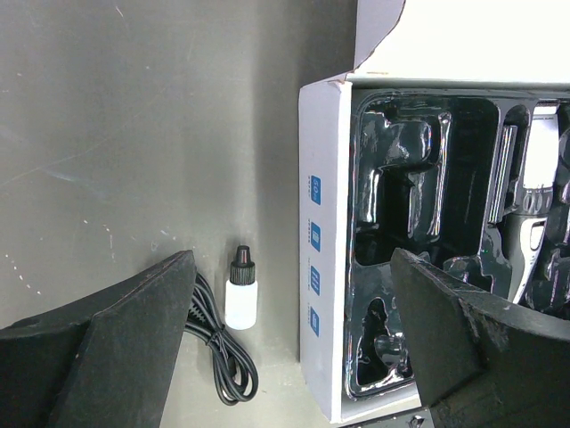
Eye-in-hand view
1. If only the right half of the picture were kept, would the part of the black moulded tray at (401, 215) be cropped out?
No.
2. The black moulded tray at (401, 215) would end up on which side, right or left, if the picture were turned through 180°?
Left.
